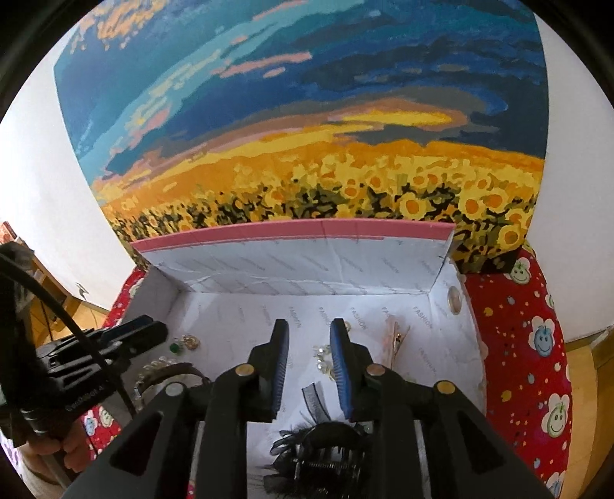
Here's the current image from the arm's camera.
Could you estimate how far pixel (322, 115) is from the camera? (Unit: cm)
12.6 centimeters
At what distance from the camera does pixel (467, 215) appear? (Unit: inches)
5.8 inches
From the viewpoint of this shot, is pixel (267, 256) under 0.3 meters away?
Yes
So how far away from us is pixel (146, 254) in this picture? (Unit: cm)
20.0 centimeters
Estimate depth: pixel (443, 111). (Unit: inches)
4.1 inches
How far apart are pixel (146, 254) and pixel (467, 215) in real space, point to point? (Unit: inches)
11.5 inches
